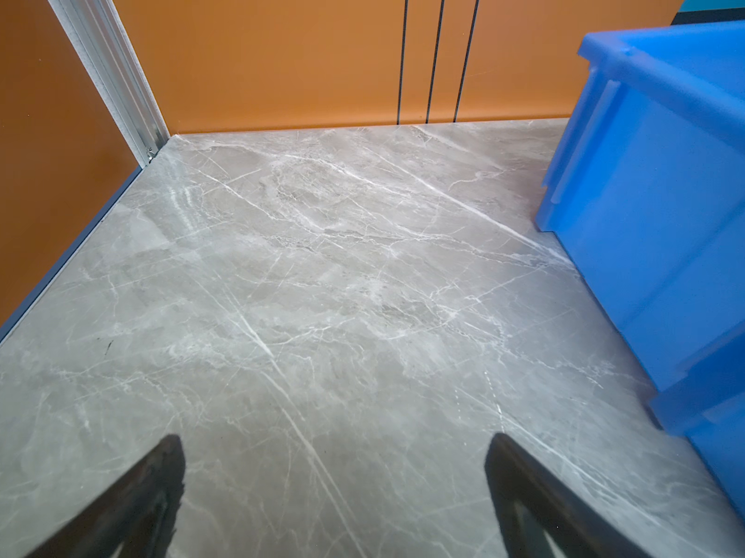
the bin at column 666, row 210 L-R distance from jaws = right 158 millimetres
the bin above/below tool axis (wrist cam) = up 46 millimetres
the bin along-axis offset from the gripper tips = 83 millimetres
